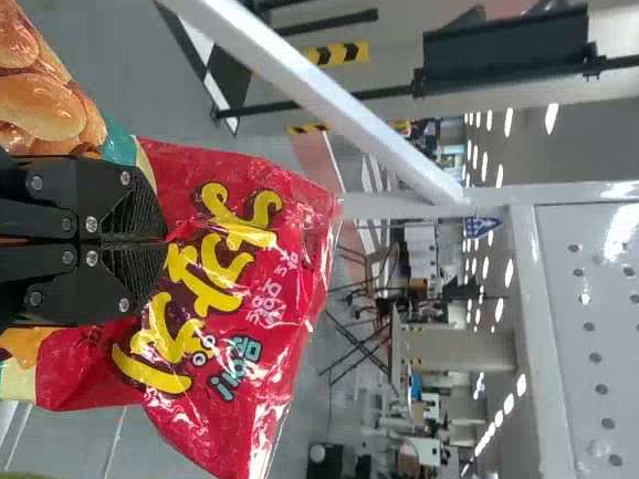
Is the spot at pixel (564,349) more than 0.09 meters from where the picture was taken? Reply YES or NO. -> YES.
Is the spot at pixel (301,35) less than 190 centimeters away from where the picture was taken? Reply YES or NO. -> NO.
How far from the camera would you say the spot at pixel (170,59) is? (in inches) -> 81.4 inches.
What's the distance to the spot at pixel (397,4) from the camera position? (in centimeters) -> 259.6 centimeters.
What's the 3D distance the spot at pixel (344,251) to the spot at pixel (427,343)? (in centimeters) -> 214.7 centimeters.
